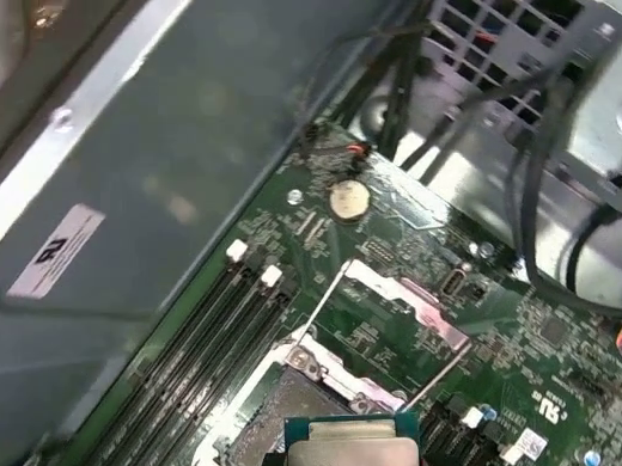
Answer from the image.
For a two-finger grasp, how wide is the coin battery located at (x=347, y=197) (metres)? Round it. Maybe 0.02 m.
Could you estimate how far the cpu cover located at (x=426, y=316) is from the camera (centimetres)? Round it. It's about 24 cm away.
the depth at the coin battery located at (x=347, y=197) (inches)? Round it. Depth: 9 in.
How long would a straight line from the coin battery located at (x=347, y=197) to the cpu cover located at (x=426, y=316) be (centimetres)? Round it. Best guess: 7 cm.
